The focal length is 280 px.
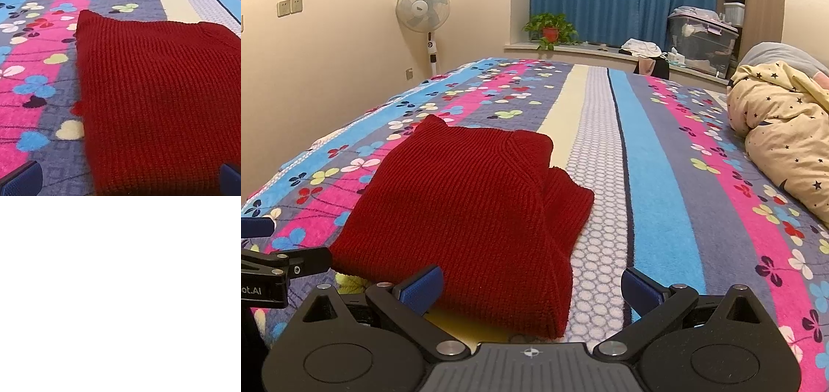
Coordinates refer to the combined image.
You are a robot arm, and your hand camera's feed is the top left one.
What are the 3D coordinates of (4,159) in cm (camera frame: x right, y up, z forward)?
(-13.5, -7.1, 29.3)

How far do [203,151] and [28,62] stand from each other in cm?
35.9

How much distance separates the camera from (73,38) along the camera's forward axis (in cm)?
55.6

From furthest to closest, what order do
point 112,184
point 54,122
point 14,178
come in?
point 54,122, point 112,184, point 14,178

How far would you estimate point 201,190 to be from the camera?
0.218m

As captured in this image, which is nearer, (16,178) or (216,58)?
(16,178)

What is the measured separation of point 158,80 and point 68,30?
0.382 metres

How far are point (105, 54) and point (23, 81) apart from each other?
17.3cm

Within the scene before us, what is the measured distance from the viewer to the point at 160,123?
0.244m

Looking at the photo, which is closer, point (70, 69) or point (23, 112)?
point (23, 112)

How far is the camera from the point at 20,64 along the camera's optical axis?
0.466m

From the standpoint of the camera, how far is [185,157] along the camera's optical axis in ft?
0.739

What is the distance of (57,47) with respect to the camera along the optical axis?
0.520 metres

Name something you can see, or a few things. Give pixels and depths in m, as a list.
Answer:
- folded red knit sweater (178, 105): 0.255 m

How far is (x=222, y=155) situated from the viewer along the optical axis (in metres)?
0.227

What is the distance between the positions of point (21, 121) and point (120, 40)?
16.6 cm

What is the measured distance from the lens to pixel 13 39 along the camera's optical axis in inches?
21.78

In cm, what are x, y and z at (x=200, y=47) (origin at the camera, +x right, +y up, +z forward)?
(9.9, 6.3, 32.9)
